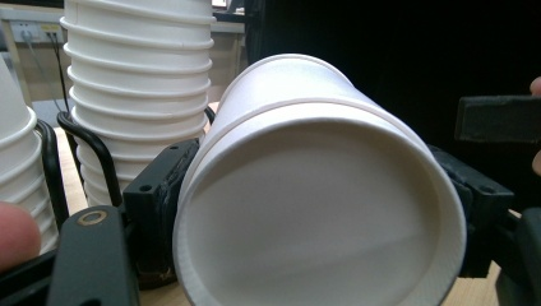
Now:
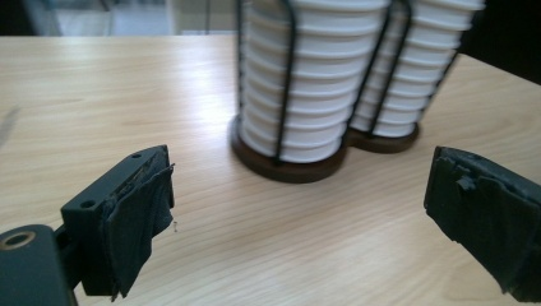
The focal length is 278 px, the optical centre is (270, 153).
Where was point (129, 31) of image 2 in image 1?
out of view
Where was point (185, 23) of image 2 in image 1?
[35, 94]
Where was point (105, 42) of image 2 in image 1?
out of view
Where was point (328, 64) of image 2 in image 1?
out of view
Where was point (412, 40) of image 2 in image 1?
[124, 176]
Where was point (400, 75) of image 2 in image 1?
hidden
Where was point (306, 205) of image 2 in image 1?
out of view
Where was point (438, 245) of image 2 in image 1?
out of view
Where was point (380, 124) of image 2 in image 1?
hidden
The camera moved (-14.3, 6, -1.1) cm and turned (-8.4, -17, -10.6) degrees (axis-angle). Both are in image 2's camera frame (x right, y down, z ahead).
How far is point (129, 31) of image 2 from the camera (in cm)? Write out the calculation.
Same point in image 1: out of view, so can't triangulate
Depth by eye ≈ 236.7 cm
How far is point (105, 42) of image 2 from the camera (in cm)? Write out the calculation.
Same point in image 1: out of view, so can't triangulate
Depth by eye ≈ 40.1 cm
